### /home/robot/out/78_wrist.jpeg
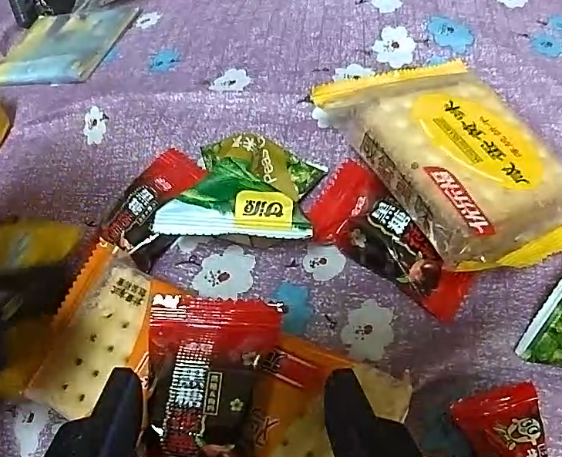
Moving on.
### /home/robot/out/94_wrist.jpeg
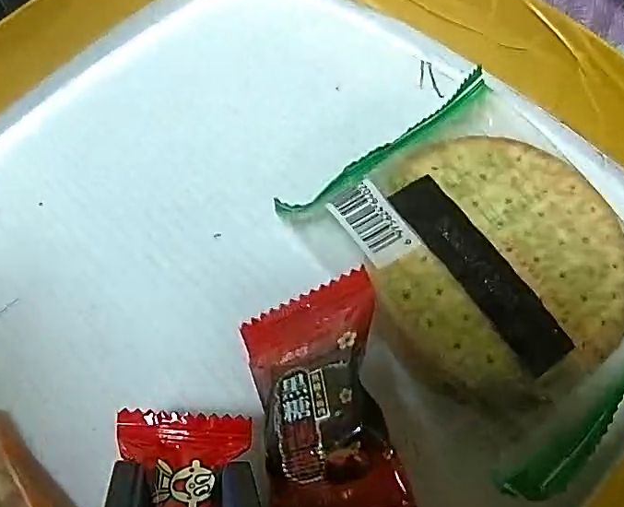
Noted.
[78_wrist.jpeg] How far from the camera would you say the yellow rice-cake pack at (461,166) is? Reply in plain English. Maybe 15.2 cm.
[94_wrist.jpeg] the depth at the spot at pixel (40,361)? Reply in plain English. Roughly 14.7 cm from the viewpoint.
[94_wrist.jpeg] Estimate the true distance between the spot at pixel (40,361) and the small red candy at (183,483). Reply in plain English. Roughly 6.4 cm in a straight line.
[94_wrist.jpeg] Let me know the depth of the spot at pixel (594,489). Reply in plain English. The depth is 11.0 cm.
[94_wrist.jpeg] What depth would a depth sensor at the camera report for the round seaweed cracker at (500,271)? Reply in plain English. Close to 13.5 cm.
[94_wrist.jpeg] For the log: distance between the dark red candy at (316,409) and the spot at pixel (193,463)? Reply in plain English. I'd say 3.0 cm.
